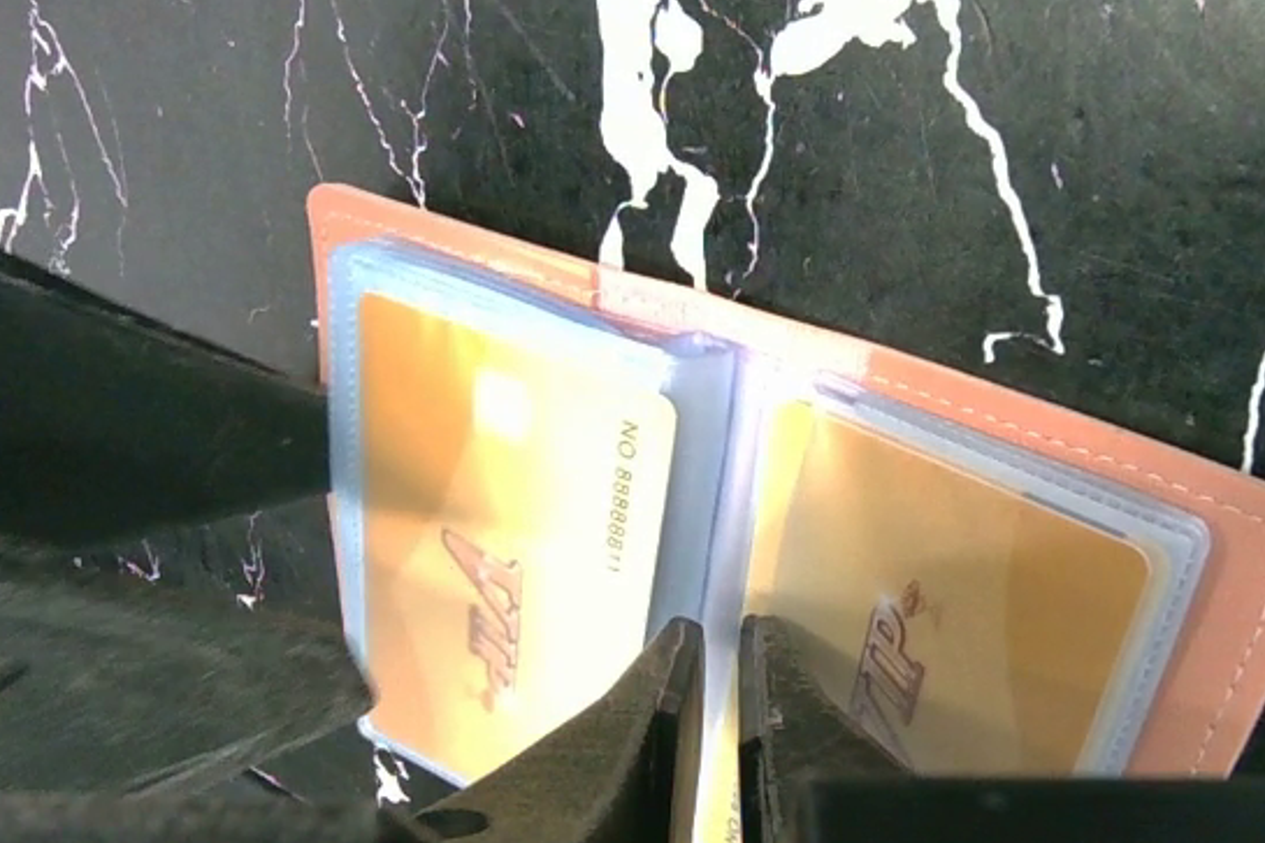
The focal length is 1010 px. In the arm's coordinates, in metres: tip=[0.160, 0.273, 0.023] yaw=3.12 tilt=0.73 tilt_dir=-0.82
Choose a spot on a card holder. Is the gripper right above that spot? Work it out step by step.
Card holder: pixel (1038, 581)
Spot straight below the gripper: (736, 626)
Error right in the image ≈ 0.046 m
Error up in the image ≈ 0.020 m
Image right, in the arm's axes = (cos(yaw), sin(yaw)) = (cos(3.12), sin(3.12)) = (-1.000, 0.022)
Image up, in the arm's axes = (-sin(yaw), cos(yaw)) = (-0.022, -1.000)
Move = error right × image right + error up × image up = 0.046 × (-1.000, 0.022) + 0.020 × (-0.022, -1.000) = (-0.046, -0.019) m
Target = tip + move = (0.160, 0.273) + (-0.046, -0.019) = (0.114, 0.254) m
Length of the move = √((-0.046)² + (-0.019)²) = 0.050 m
Lined up (within 0.02 m)? 0.050 ≥ 0.02, so no
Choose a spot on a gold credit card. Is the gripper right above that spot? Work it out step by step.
Gold credit card: pixel (518, 451)
Spot straight below the gripper: (736, 626)
Error right in the image ≈ -0.034 m
Error up in the image ≈ 0.024 m
Image right, in the arm's axes = (cos(yaw), sin(yaw)) = (cos(3.12), sin(3.12)) = (-1.000, 0.022)
Image up, in the arm's axes = (-sin(yaw), cos(yaw)) = (-0.022, -1.000)
Move = error right × image right + error up × image up = -0.034 × (-1.000, 0.022) + 0.024 × (-0.022, -1.000) = (0.033, -0.025) m
Target = tip + move = (0.160, 0.273) + (0.033, -0.025) = (0.193, 0.248) m
Length of the move = √(0.033² + (-0.025)²) = 0.041 m
Lined up (within 0.02 m)? 0.041 ≥ 0.02, so no
